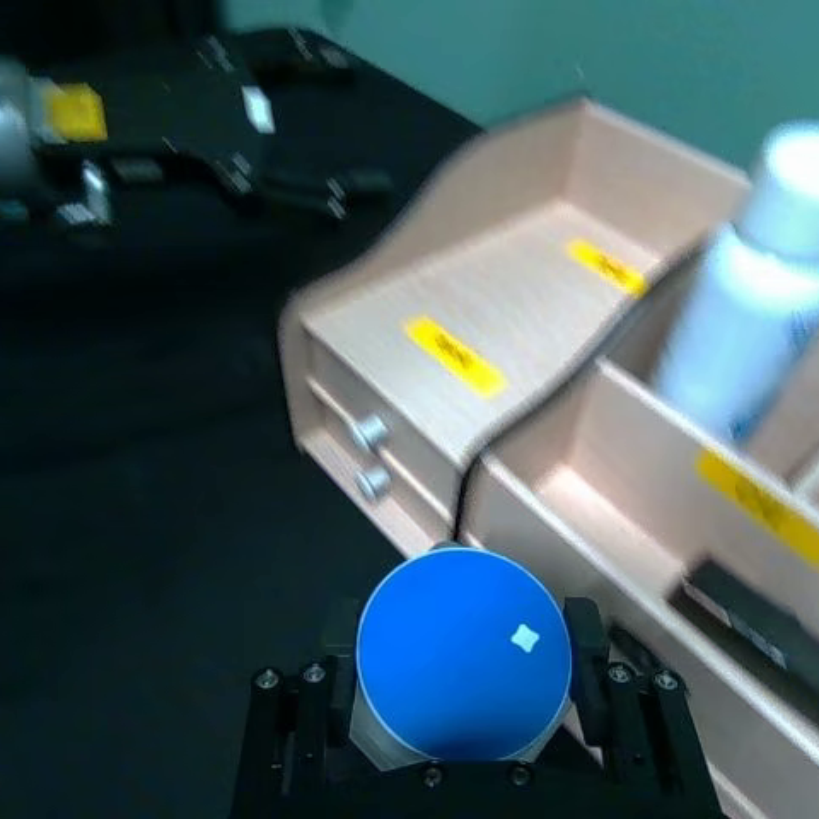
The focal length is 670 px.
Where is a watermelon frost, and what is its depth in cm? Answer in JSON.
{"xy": [463, 650], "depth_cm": 14.8}
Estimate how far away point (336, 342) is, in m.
0.28
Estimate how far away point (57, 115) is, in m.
0.28
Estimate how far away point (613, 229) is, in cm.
35.3
